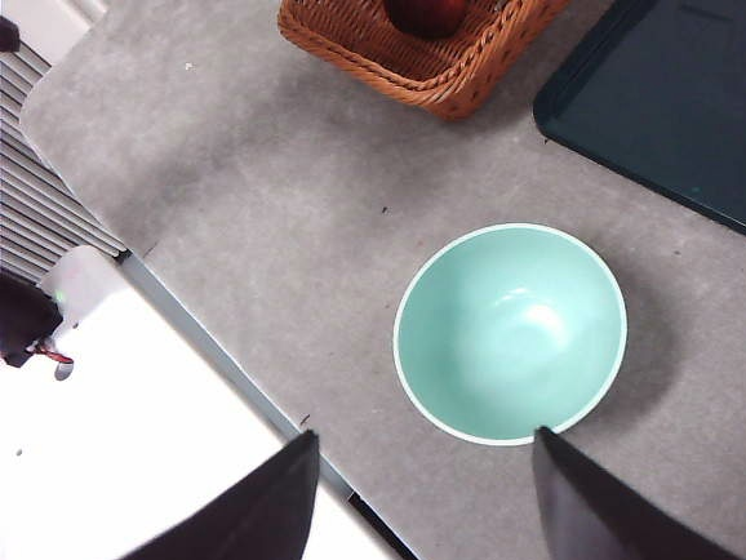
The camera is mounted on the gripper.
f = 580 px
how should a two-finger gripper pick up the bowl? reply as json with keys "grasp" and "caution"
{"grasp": "put one finger inside and one outside the rim, then close gently", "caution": "keep it level while lifting and don't squeeze the rim too hard"}
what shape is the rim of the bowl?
round
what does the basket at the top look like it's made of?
woven wicker or rattan-style strands
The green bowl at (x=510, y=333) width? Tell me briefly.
Roughly 13 centimeters.
